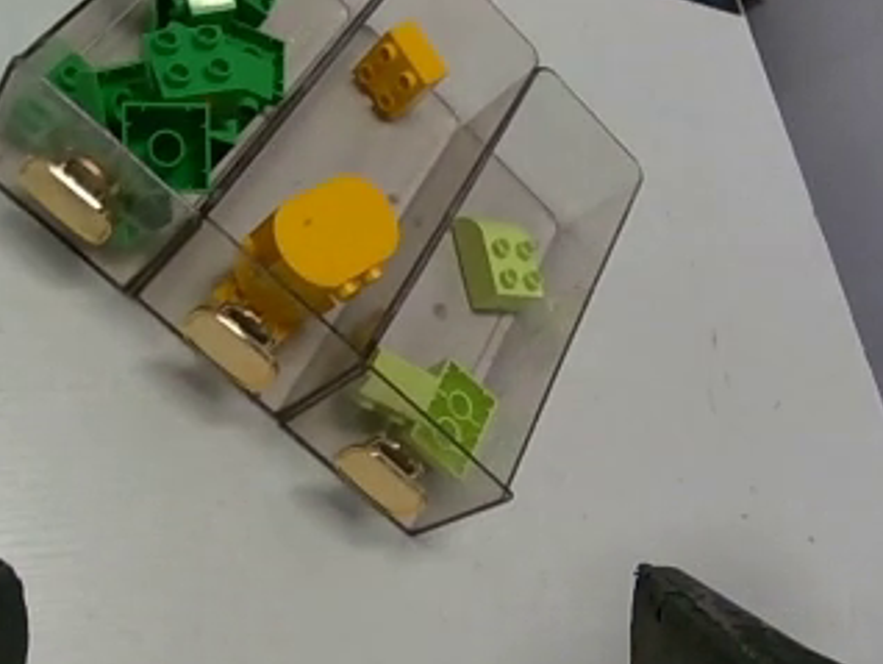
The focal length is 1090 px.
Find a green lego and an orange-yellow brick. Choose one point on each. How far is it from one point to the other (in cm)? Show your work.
Green lego: pixel (498, 254), depth ≈ 52.8 cm
Orange-yellow brick: pixel (404, 65), depth ≈ 51.8 cm
Offset across the image ≈ 9.9 cm
Depth offset = 52.8 − 51.8 = 1.0 cm
Distance = √(offset across the image² + depth offset²) = √(9.9² + 1.0²) = 10.0 cm
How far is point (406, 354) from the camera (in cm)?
50.5
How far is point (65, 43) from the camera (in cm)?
40.5
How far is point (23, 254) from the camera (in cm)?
41.0
